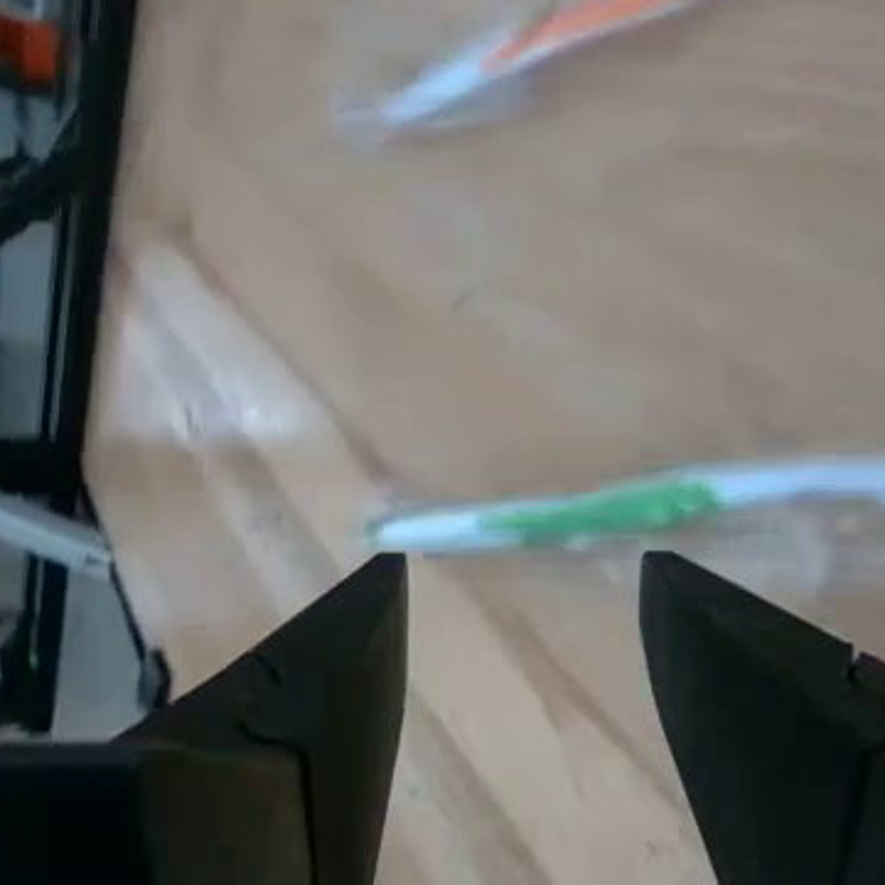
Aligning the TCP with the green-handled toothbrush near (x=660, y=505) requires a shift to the right.
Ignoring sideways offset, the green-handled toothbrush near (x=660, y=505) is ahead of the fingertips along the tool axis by 1.9 inches.
